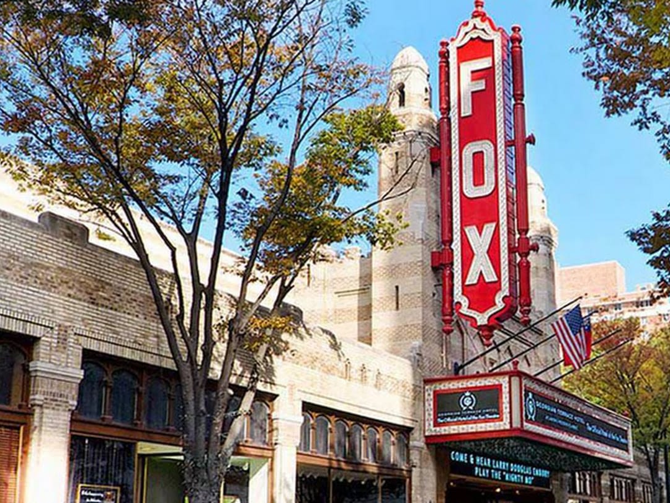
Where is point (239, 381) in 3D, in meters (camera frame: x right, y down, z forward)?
(-2.24, 3.04, 23.30)

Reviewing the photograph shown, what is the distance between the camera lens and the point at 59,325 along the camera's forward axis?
60.8 feet

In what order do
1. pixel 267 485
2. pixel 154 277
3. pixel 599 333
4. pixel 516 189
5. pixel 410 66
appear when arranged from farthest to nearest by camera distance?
pixel 599 333
pixel 410 66
pixel 516 189
pixel 267 485
pixel 154 277

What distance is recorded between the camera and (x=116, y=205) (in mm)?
19477

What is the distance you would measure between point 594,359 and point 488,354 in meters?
4.74

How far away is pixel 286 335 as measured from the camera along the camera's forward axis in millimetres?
24971

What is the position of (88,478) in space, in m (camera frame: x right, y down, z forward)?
(-4.72, 4.34, 19.09)

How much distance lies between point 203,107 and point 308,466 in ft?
37.1

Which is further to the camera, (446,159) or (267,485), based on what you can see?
(446,159)

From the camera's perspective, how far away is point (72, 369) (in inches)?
732

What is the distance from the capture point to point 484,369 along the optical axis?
36.7 m

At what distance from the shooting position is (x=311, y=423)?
2659 centimetres

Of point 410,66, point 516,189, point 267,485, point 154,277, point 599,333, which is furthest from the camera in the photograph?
point 599,333

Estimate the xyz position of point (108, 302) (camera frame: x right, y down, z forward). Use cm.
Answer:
(-452, 102, 1991)

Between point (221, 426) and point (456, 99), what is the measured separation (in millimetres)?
15245

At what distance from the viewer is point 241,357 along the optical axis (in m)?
23.4

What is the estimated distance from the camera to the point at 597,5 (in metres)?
12.7

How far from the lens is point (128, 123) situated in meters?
19.0

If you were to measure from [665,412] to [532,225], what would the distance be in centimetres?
1056

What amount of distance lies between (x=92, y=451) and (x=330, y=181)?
7310mm

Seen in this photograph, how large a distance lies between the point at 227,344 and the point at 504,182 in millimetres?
11761

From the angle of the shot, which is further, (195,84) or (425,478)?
(425,478)

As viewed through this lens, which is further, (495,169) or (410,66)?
(410,66)
